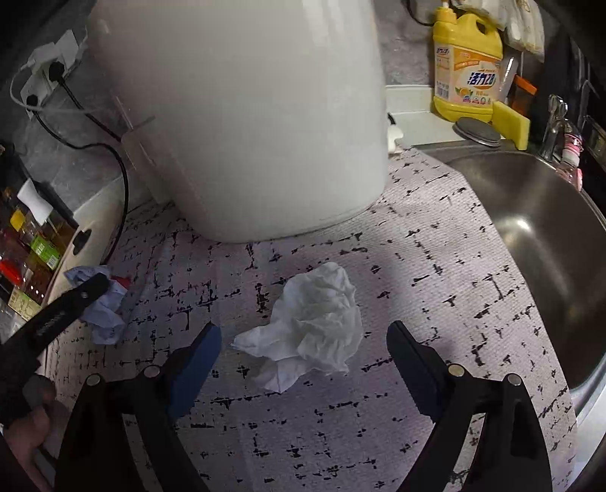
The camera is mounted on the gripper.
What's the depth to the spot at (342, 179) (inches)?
The spot at (342, 179) appears at a camera distance of 6.0 in.

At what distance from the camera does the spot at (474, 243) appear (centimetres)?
Measured from the camera, the spot at (474, 243) is 15.2 cm away.

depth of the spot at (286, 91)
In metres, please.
The spot at (286, 91) lies at roughly 0.097 m from the camera.

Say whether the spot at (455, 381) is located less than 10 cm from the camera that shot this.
yes

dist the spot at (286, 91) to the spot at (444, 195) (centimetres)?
The straight-line distance between the spot at (286, 91) and the spot at (444, 195) is 15.8 cm.

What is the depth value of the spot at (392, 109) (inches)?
Looking through the camera, the spot at (392, 109) is about 12.4 in away.

